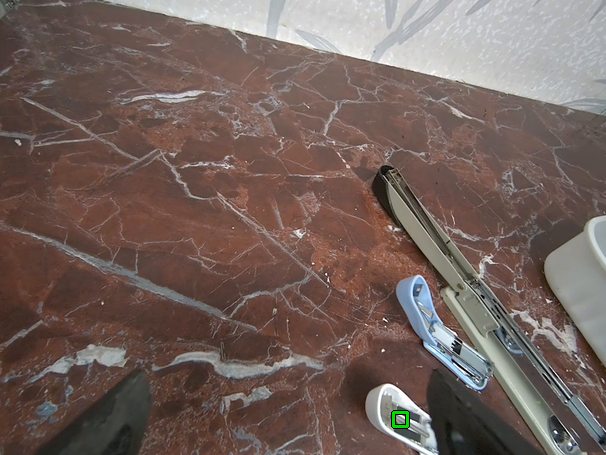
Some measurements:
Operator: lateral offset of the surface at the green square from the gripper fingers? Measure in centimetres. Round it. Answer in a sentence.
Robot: Lining my fingers up with the surface at the green square takes a sideways move of 8 cm right.
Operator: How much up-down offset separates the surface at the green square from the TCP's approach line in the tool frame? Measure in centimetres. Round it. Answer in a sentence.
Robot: The vertical component of the surface at the green square's offset from the gripper axis, in the wrist image, is 11 cm down.
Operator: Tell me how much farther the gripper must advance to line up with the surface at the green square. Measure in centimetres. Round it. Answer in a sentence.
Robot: Depth-wise, along the approach, the surface at the green square lies in front of the fingers by 5 cm.
